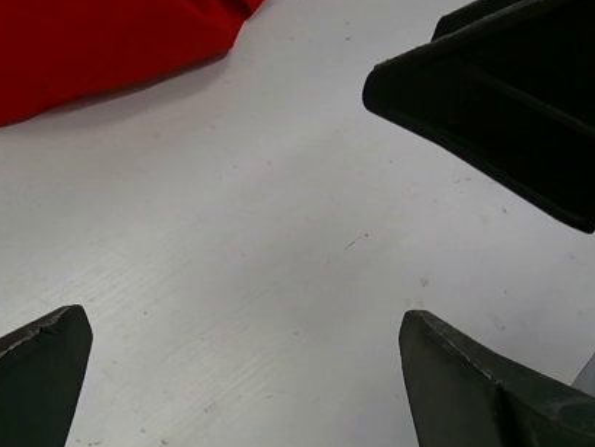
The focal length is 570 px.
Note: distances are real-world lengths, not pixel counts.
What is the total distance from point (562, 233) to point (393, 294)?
15.5 centimetres

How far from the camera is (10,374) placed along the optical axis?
0.103 metres

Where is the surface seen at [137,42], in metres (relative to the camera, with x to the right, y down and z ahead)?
(-0.101, -0.113, 0.360)

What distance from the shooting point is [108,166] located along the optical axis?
14.25 inches

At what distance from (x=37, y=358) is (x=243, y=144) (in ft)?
0.981

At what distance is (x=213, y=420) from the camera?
0.288 meters

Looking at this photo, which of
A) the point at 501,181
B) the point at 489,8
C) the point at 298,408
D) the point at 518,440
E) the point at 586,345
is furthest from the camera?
the point at 586,345

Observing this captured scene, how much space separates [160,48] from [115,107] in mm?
52

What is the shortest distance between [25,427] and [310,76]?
390mm

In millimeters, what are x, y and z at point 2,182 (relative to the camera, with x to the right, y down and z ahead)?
(-179, -25, 336)

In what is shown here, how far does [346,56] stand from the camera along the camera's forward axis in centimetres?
48.6

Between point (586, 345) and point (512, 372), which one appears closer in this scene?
point (512, 372)

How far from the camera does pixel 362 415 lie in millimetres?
310

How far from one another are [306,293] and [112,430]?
0.445 feet

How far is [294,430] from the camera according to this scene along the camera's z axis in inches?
11.67

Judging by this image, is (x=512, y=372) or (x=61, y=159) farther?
(x=61, y=159)

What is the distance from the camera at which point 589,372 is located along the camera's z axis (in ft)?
1.193

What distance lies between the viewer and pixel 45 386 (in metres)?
0.119

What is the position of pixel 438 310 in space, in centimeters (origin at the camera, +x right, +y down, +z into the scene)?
(8.9, 5.5, 36.3)

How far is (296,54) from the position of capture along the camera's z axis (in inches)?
18.57

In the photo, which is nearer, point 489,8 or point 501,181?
point 501,181

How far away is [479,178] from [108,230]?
274 mm

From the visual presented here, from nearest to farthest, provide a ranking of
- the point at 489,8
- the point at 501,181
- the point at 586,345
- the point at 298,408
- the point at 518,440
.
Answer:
the point at 518,440 → the point at 501,181 → the point at 489,8 → the point at 298,408 → the point at 586,345
